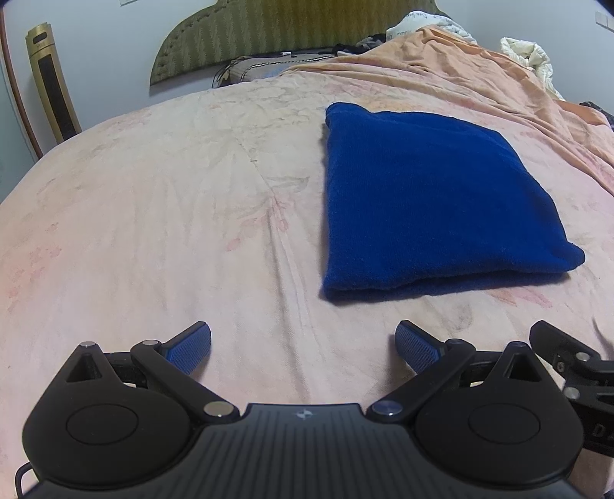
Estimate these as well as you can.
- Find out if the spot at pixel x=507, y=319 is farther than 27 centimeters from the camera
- Nope.
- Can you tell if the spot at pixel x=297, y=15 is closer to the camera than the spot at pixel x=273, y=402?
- Nope.
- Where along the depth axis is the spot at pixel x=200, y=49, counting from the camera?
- 110.8 centimeters.
